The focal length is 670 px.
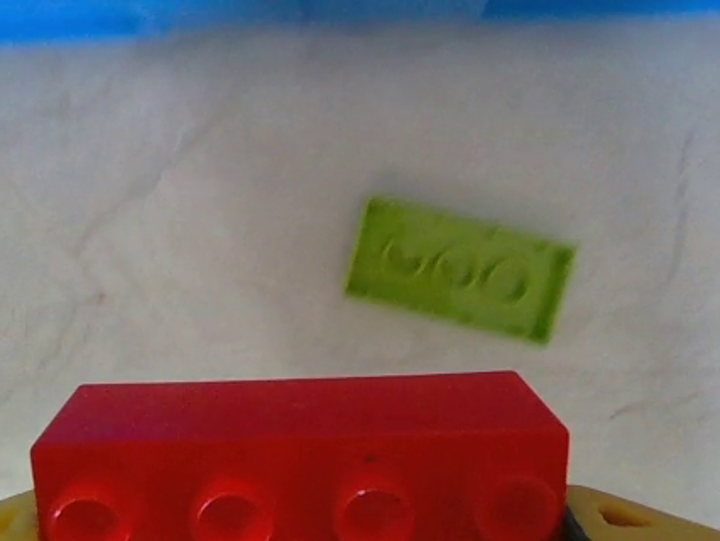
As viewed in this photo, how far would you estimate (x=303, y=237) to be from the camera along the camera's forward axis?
212mm

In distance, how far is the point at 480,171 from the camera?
211 mm

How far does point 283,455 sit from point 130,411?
22 mm

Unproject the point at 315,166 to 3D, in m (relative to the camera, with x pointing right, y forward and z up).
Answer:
(-0.014, 0.210, 0.033)

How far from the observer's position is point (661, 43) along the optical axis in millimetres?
208

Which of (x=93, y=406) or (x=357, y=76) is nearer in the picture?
(x=93, y=406)

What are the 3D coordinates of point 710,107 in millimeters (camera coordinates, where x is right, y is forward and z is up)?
(105, 210, 49)

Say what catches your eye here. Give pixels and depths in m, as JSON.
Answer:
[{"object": "pale table", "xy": [19, 261], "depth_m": 0.212}, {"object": "flat lime green plate", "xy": [458, 267], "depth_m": 0.205}]

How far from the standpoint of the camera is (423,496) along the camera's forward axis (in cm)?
8.0

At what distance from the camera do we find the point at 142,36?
0.668ft

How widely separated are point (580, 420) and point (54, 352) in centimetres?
17.5

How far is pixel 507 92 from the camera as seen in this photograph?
209 millimetres

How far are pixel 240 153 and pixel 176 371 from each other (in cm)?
7.5

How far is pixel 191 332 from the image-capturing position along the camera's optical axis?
215 mm

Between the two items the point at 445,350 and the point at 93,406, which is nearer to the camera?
the point at 93,406

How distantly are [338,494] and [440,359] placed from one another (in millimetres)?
143

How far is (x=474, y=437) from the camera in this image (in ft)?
0.260
